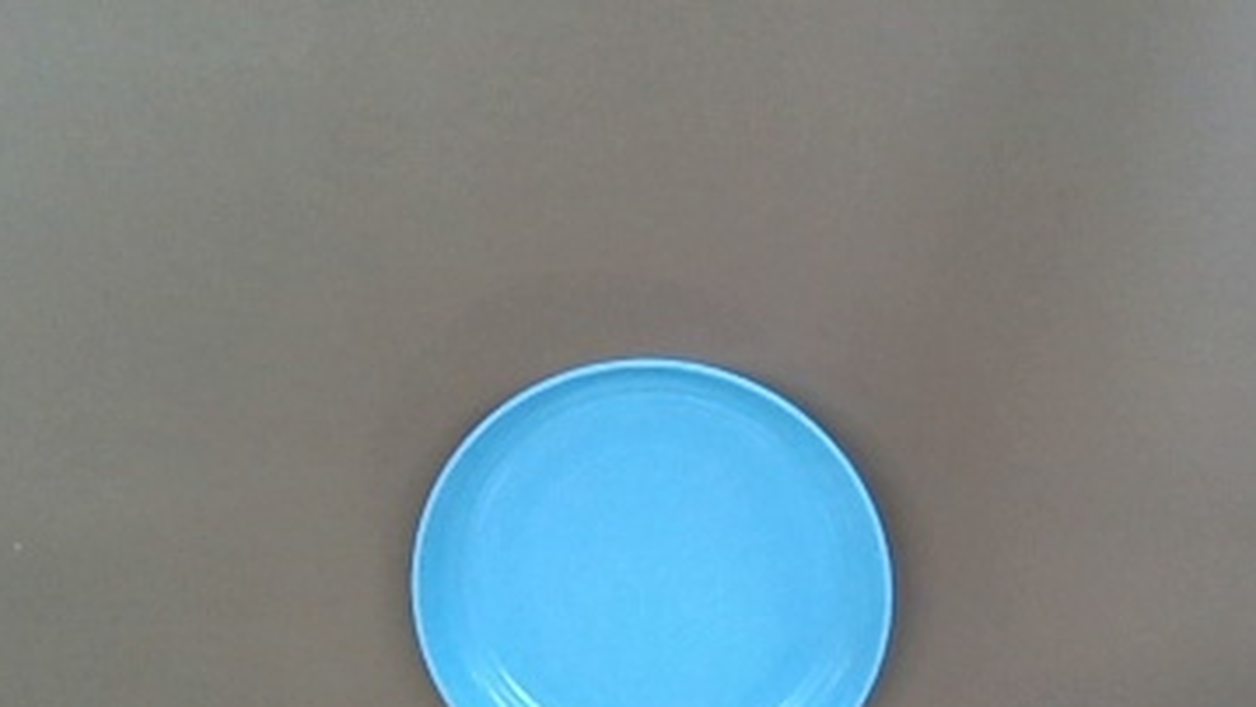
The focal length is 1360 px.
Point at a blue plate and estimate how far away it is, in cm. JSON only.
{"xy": [652, 551], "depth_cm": 57.3}
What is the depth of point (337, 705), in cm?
60.3
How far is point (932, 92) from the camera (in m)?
0.53
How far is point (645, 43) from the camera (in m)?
0.53
